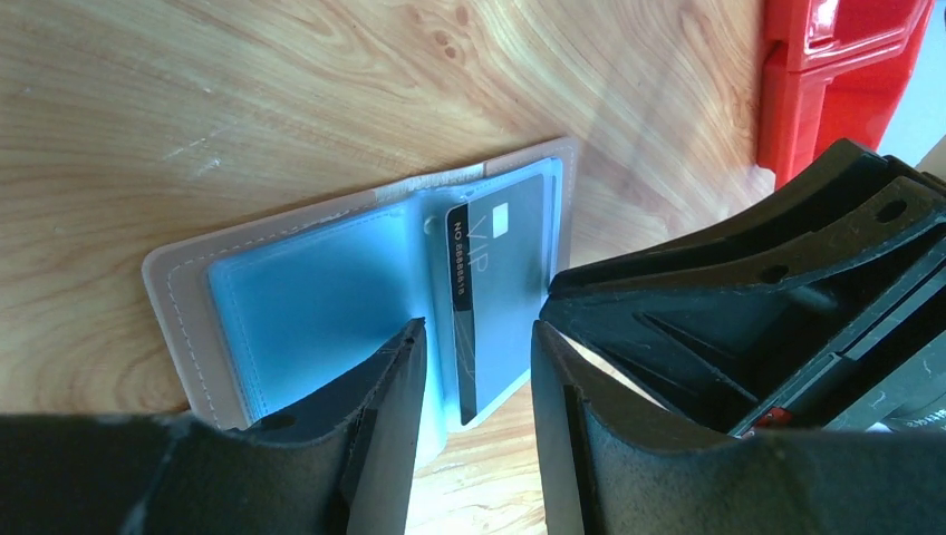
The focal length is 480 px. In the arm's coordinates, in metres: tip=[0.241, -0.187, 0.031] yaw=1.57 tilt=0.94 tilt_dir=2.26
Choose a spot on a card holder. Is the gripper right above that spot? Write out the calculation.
Card holder: pixel (283, 292)
Where the gripper would land: (443, 313)
Error right in the image ≈ -0.048 m
Error up in the image ≈ 0.019 m
Image right, in the arm's axes = (cos(yaw), sin(yaw)) = (cos(1.57), sin(1.57)) = (0.001, 1.000)
Image up, in the arm's axes = (-sin(yaw), cos(yaw)) = (-1.000, 0.001)
Move = error right × image right + error up × image up = -0.048 × (0.001, 1.000) + 0.019 × (-1.000, 0.001) = (-0.019, -0.048) m
Target = tip + move = (0.241, -0.187) + (-0.019, -0.048) = (0.222, -0.235) m
Length of the move = √((-0.019)² + (-0.048)²) = 0.052 m
Lined up (within 0.02 m)? 0.052 ≥ 0.02, so no
